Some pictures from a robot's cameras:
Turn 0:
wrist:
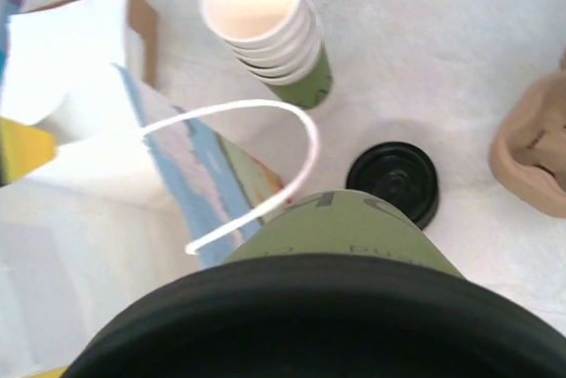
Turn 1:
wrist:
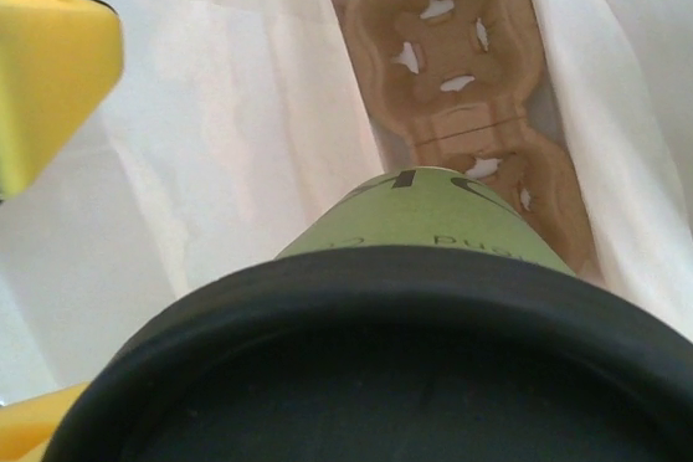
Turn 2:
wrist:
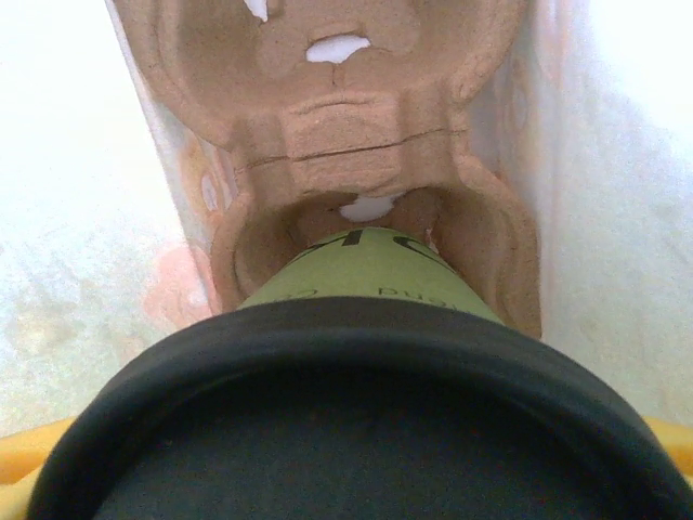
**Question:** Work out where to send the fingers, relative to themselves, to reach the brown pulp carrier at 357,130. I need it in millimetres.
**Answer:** You'd move 3 millimetres right, 51 millimetres up and 69 millimetres forward.

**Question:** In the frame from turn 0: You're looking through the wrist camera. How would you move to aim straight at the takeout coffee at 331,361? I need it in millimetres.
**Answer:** You'd go 1 millimetre right and 32 millimetres up.

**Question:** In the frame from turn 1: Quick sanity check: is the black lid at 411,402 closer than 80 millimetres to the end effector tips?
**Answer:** yes

